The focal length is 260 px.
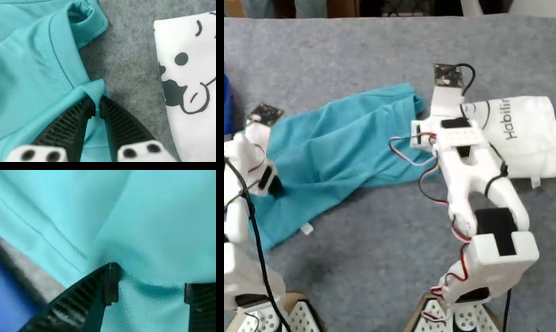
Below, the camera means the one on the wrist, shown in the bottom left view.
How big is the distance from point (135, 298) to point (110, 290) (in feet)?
0.051

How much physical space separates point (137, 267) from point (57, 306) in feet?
0.135

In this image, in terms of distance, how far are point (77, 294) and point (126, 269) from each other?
0.029 meters

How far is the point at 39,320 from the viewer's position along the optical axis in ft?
0.314

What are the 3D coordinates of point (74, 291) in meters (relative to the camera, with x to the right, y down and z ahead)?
(-0.013, 0.016, 0.108)

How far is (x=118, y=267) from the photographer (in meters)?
0.126

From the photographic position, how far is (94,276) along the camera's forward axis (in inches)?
4.61

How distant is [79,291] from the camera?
0.359 ft

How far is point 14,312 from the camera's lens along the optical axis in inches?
5.58

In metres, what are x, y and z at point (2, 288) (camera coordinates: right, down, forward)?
(-0.052, 0.018, 0.137)

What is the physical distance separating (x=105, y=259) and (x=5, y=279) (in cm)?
5.1

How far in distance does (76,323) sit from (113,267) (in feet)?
0.120

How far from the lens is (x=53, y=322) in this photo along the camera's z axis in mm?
95

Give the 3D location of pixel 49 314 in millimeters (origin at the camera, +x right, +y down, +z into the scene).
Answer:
(-21, 22, 98)

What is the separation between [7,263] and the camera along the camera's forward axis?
0.454 ft

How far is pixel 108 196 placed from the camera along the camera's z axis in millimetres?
110

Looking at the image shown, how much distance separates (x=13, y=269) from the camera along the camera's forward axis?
13.9 centimetres
